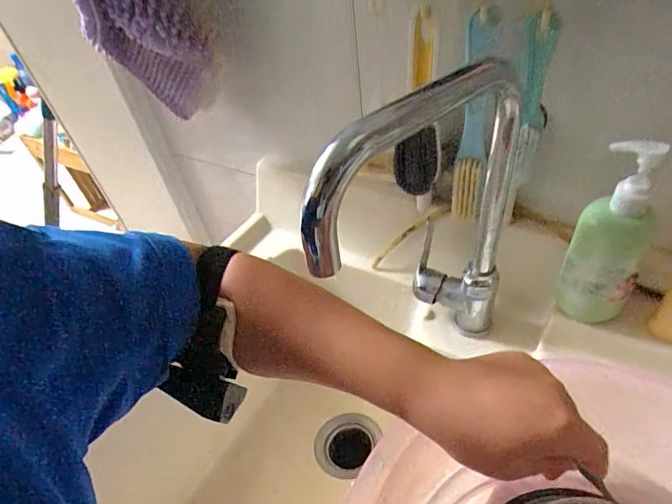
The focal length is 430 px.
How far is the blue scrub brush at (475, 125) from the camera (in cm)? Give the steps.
Edges: (485, 7), (465, 219)
Actual size across the view ≈ 22.4 cm
Size in pixels = √((485 − 465)² + (219 − 7)²) = 213 px
Distance from the camera = focal length × actual size ÷ size in pixels = 430 × 22.4 ÷ 213 = 45.2 cm
